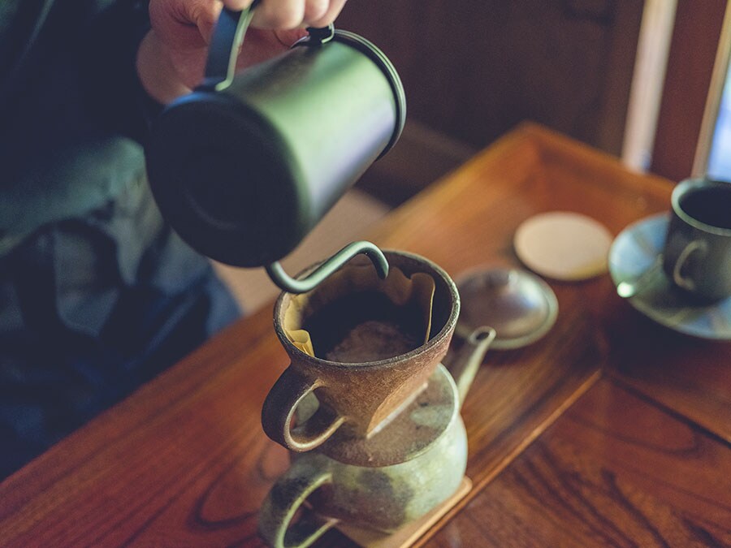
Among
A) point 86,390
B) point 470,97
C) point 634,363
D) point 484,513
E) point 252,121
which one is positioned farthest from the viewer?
point 470,97

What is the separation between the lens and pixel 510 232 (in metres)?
0.94

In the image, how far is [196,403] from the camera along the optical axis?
73 cm

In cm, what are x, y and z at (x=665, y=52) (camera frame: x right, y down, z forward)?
(55, -41, 132)

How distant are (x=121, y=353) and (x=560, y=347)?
572 millimetres

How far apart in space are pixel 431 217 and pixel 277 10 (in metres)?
0.52

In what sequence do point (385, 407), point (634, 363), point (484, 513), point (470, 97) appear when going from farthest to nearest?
point (470, 97)
point (634, 363)
point (484, 513)
point (385, 407)

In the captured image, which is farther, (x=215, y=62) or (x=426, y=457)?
(x=426, y=457)

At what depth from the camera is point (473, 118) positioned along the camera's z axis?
1.77m

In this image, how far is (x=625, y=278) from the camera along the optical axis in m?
0.82

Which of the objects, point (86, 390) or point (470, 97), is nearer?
point (86, 390)

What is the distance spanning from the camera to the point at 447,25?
1680mm

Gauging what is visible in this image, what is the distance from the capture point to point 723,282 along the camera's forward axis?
75cm

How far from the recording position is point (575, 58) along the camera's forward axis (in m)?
1.47

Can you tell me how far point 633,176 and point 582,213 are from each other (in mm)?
92

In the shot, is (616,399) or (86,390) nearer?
(616,399)

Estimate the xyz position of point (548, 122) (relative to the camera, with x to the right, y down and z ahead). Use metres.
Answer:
(0.41, -0.34, 1.61)

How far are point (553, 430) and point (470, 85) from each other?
118 centimetres

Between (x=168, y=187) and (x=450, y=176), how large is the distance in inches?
25.9

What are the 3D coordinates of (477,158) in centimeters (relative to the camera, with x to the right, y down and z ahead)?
(16, -17, 105)

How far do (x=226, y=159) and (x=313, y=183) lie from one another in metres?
0.05

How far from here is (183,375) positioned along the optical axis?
2.49ft

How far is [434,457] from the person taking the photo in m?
0.55
